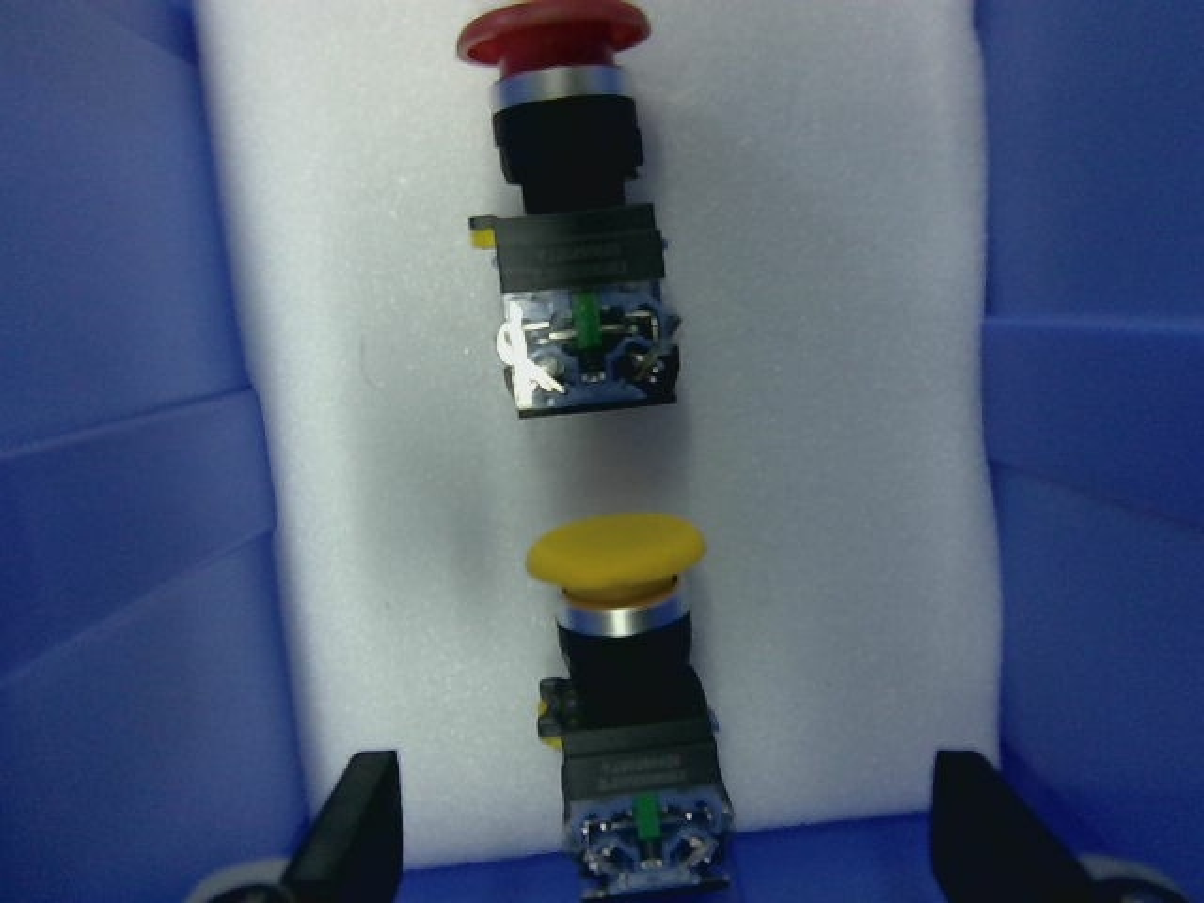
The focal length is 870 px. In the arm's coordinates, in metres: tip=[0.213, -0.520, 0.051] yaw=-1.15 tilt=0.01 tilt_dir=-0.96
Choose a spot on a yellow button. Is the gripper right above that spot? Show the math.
Yellow button: at (623, 697)
Going straight down, the gripper lands at: (666, 720)
Error right in the image ≈ -0.009 m
Error up in the image ≈ 0.005 m
Image right, in the arm's axes = (cos(yaw), sin(yaw)) = (cos(-1.15), sin(-1.15)) = (0.408, -0.913)
Image up, in the arm's axes = (-sin(yaw), cos(yaw)) = (0.913, 0.408)
Move = error right × image right + error up × image up = -0.009 × (0.408, -0.913) + 0.005 × (0.913, 0.408) = (0.001, 0.010) m
New position = tip + move = (0.213, -0.520) + (0.001, 0.010) = (0.214, -0.510) m
Length of the move = √(0.001² + 0.010²) = 0.010 m
Lined up (within 0.02 m)? 0.010 < 0.02, so yes
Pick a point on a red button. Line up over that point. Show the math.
Red button: at (565, 209)
Going straight down, the gripper lands at: (666, 720)
Error right in the image ≈ -0.018 m
Error up in the image ≈ 0.104 m
Image right, in the arm's axes = (cos(yaw), sin(yaw)) = (cos(-1.15), sin(-1.15)) = (0.408, -0.913)
Image up, in the arm's axes = (-sin(yaw), cos(yaw)) = (0.913, 0.408)
Move = error right × image right + error up × image up = -0.018 × (0.408, -0.913) + 0.104 × (0.913, 0.408) = (0.088, 0.059) m
New position = tip + move = (0.213, -0.520) + (0.088, 0.059) = (0.301, -0.461) m
Length of the move = √(0.088² + 0.059²) = 0.106 m
Lined up already (within 0.02 m)? 0.106 ≥ 0.02, so no
